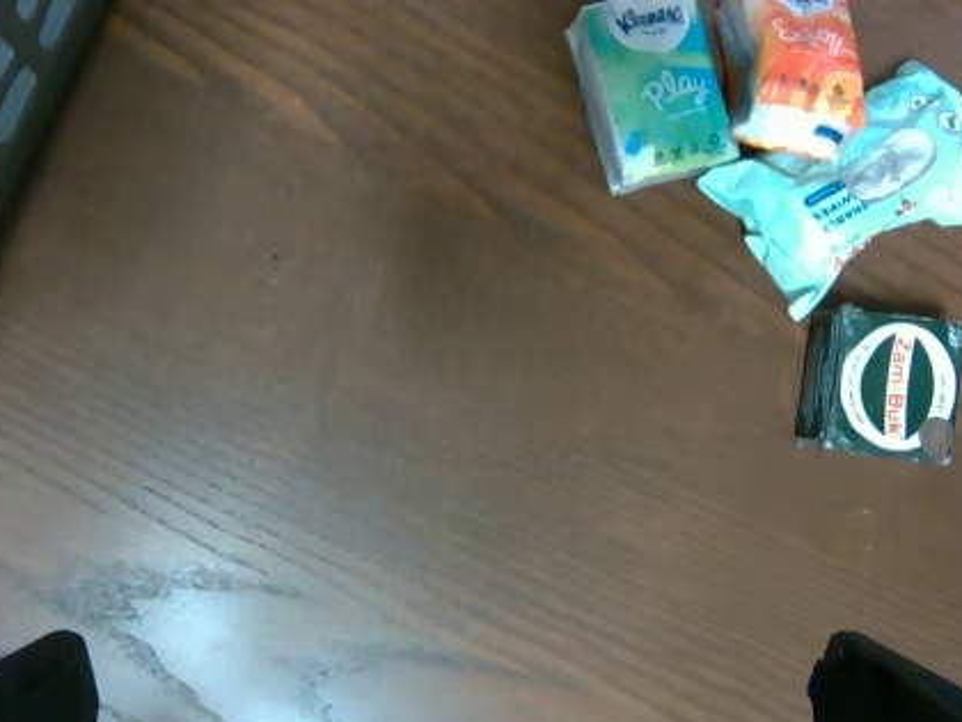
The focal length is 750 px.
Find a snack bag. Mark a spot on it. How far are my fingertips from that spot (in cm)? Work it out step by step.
Where the fingertips would meet: at (440, 677), depth: about 9.5 cm
Snack bag: at (791, 49), depth: about 28.8 cm
Forward = object depth - fingertip depth = 28.8 - 9.5 = 19.3 cm
Right of the fingertips: about 13.5 cm
Down from the fingertips: about -17.6 cm
Straight-line distance = sqrt(forward^2 + right^2 + down^2) = sqrt(19.3^2 + 13.5^2 + (-17.6)^2) = 29.4 cm
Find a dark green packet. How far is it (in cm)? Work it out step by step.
Location: (882, 358)
Opposite edges: (806, 373), (957, 395)
Apparent size = sqrt((957 - 806)^2 + (395 - 373)^2) = 153 px
True size: about 6.5 cm
Distance from the camera = focal length * true size / apparent size = 750 * 6.5 / 153 = 31.9 cm
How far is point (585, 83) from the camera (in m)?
0.31
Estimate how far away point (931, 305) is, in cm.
34.9
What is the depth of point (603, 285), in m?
0.33
